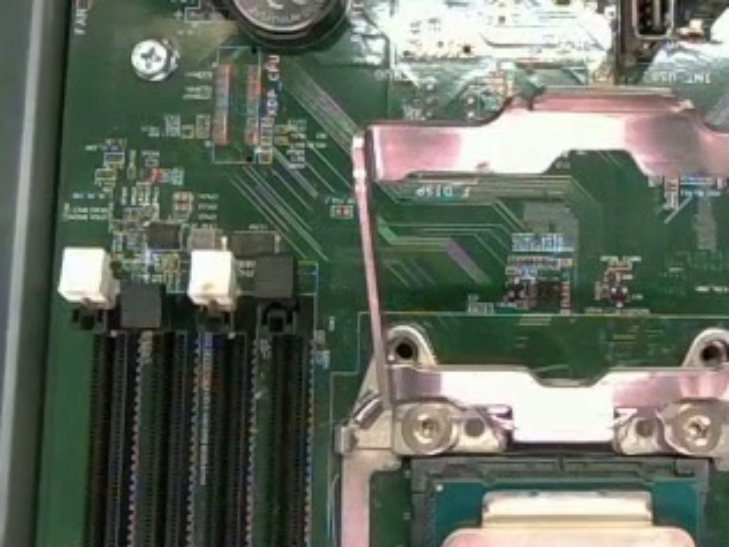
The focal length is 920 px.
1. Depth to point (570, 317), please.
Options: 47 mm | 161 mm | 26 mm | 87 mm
161 mm
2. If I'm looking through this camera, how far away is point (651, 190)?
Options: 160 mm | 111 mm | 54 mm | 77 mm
160 mm
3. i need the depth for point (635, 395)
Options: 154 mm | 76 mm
154 mm
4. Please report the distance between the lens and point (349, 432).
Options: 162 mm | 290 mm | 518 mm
162 mm
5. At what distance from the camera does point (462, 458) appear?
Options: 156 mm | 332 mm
156 mm
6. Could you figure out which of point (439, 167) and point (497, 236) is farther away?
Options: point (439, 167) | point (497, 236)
point (497, 236)
